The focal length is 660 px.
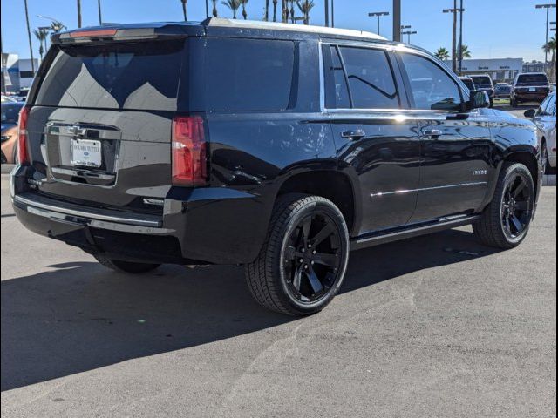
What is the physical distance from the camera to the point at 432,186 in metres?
5.36

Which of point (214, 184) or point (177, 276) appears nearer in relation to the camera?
point (214, 184)

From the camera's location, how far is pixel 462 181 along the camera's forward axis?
5.66m

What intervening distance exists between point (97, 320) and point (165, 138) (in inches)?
57.2

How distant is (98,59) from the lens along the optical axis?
4.21 metres

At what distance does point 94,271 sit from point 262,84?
244 centimetres

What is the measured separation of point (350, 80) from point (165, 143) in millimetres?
1677

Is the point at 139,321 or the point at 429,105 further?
the point at 429,105

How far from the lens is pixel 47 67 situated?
4.66 metres

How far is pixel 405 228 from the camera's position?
5285 millimetres

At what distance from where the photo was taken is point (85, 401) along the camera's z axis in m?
3.29

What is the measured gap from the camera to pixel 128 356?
384cm

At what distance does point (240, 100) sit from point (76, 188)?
3.94 feet

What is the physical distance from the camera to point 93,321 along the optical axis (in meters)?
4.43

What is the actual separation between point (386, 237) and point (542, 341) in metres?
1.43

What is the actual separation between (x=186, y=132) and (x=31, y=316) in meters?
1.82

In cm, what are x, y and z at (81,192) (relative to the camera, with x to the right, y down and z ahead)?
(-125, -10, 418)

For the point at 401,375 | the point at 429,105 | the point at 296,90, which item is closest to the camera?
the point at 401,375

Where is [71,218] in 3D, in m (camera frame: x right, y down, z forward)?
(-1.31, 0.06, 4.17)

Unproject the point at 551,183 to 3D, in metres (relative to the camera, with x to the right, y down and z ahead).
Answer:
(4.52, -0.43, 10.94)

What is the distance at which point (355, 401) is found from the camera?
3.28 meters

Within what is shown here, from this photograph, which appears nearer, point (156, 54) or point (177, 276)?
point (156, 54)

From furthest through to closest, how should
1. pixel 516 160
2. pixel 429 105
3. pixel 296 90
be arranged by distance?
pixel 516 160 > pixel 429 105 > pixel 296 90
